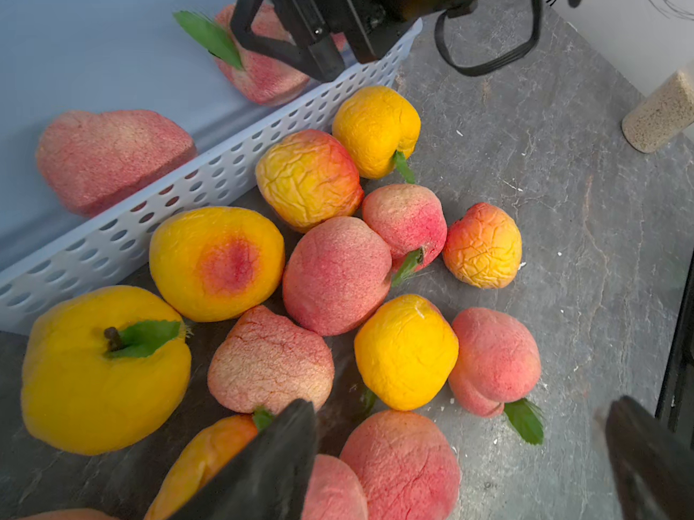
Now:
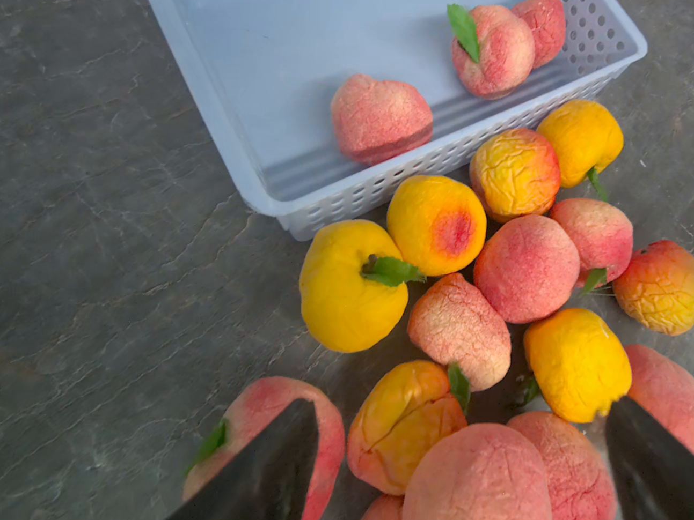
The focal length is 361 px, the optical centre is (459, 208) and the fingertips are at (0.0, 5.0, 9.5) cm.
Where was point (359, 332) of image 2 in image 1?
[115, 424]
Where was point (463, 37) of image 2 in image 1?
[212, 47]
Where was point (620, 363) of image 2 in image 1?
[440, 337]
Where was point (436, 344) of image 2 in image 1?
[232, 396]
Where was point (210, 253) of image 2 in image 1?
out of view
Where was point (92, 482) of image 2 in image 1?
out of view
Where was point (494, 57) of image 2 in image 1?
[257, 62]
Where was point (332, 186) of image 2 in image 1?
[30, 259]
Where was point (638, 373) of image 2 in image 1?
[465, 338]
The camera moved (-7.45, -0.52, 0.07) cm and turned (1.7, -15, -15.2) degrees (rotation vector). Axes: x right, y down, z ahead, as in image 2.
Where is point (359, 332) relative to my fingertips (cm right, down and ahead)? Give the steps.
In image 1: (115, 424)
Lens distortion: small
With the camera's turn undone = (115, 424) rotated by (-1.7, 15, 15.2) degrees = (224, 326)
Parallax in x = 224 - 359 = -135 px
Pixels from centre = 224 - 459 = -235 px
Depth = (focal length · move right - pixels from centre · move ahead) / parallax = (361 · (-7.45) - (-235) · 0.07) / (-135) = (-2689.45 - (-16.45)) / (-135) = -2673 / (-135) = 19.8 cm
Right of the camera ≈ -5.5 cm
Down from the camera ≈ 6.3 cm
From the fingertips = (right, down, depth) - fingertips = (-5.5, 6.3, 19.8) - (0.0, 5.0, 9.5) = (-5.5, 1.3, 10.3) cm
Is that point where the fingertips would close? no
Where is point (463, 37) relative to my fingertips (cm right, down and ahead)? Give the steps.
In image 1: (212, 47)
Lens distortion: small
With the camera's turn undone = (212, 47) rotated by (-1.7, 15, 15.2) degrees = (374, 37)
Parallax in x = 374 - 463 = -89 px
Pixels from centre = 374 - 459 = -85 px
Depth = (focal length · move right - pixels from centre · move ahead) / parallax = (361 · (-7.45) - (-85) · 0.07) / (-89) = (-2689.45 - (-5.95)) / (-89) = -2683.5 / (-89) = 30.2 cm
Right of the camera ≈ 0.3 cm
Down from the camera ≈ -13.4 cm
From the fingertips = (right, down, depth) - fingertips = (0.3, -13.4, 30.2) - (0.0, 5.0, 9.5) = (0.3, -18.4, 20.7) cm
Is that point where the fingertips would close? no
